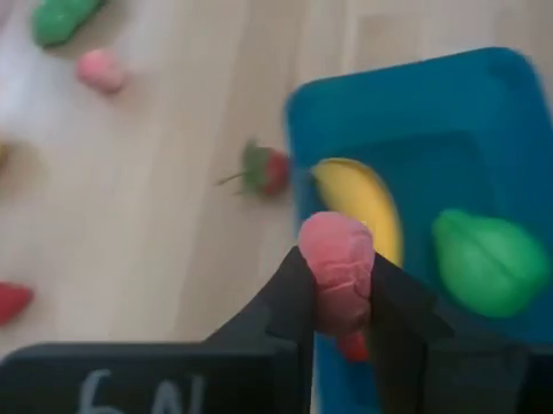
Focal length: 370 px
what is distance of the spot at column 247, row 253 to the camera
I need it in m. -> about 0.252 m
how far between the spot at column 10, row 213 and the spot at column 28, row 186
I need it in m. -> about 0.024 m
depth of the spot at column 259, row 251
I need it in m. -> about 0.251 m
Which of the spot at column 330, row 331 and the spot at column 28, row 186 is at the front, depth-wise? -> the spot at column 330, row 331
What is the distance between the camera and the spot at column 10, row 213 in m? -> about 0.298 m
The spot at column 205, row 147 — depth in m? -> about 0.279 m
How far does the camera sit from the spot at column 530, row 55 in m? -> about 0.248 m
